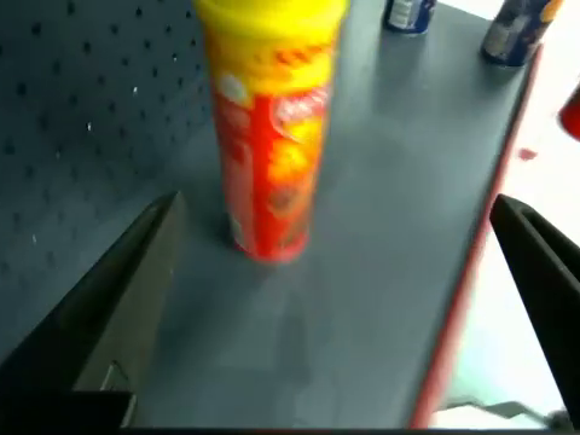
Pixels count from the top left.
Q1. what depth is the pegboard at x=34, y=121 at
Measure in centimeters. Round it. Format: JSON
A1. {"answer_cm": 26}

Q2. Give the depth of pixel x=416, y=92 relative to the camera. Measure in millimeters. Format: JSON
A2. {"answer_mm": 475}

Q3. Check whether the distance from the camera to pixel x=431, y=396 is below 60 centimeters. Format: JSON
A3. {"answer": true}

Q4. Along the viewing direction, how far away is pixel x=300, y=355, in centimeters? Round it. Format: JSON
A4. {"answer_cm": 29}

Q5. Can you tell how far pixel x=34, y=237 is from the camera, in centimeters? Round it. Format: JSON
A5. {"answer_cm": 30}

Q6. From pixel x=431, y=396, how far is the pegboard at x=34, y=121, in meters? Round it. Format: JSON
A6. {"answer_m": 0.32}

